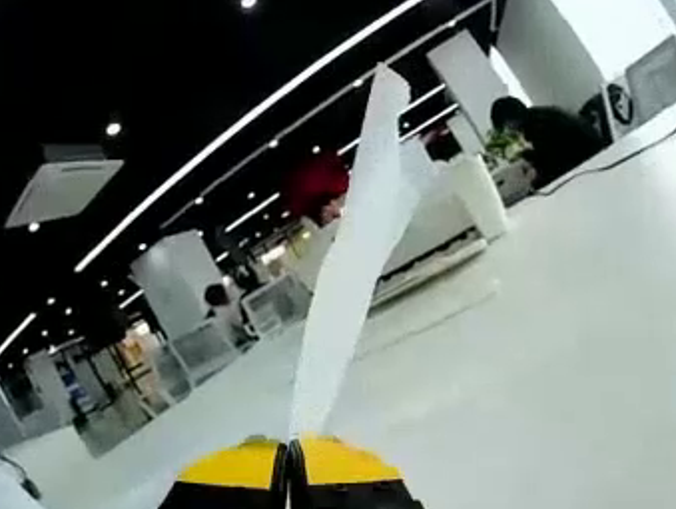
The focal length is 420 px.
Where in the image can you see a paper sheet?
[349,254]

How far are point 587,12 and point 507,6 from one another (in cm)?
193.5

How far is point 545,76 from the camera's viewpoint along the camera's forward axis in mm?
4841

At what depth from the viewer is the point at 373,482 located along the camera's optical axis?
8.6cm

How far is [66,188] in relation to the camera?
2.996m

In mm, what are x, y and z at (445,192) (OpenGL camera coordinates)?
(195, 110, -734)

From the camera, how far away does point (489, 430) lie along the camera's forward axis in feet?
0.705

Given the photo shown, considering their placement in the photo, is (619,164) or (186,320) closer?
(619,164)

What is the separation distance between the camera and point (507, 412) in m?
0.221

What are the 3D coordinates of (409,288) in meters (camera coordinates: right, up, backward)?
(0.131, -0.061, -0.758)

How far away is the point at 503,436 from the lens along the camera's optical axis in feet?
0.658

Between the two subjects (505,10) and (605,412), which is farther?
(505,10)

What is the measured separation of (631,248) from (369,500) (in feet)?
1.160

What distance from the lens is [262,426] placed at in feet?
1.448

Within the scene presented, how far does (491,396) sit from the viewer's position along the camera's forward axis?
0.250 meters

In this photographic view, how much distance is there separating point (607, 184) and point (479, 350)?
0.446 meters

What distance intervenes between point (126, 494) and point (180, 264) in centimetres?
598.9

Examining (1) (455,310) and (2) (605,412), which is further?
(1) (455,310)
